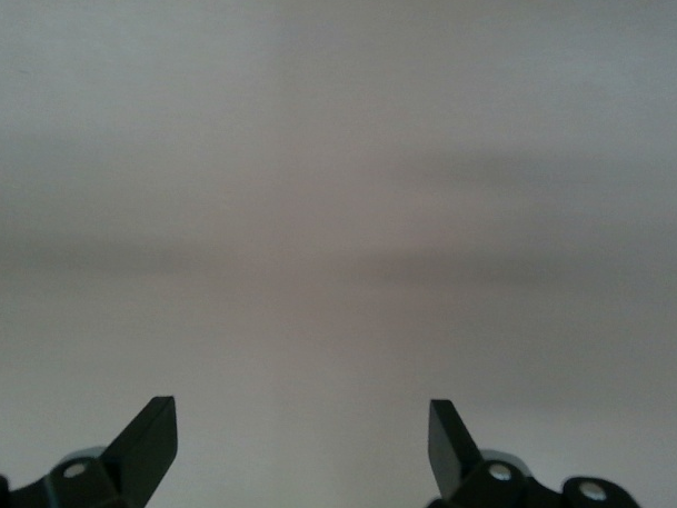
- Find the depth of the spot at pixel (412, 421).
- 50.5 cm
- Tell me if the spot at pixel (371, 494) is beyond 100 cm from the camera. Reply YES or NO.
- NO
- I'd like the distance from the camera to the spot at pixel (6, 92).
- 37.9 cm
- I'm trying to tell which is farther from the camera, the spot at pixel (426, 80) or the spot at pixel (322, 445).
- the spot at pixel (322, 445)
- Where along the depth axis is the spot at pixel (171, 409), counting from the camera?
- 14.6 cm
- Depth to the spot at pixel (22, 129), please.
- 39.0 cm
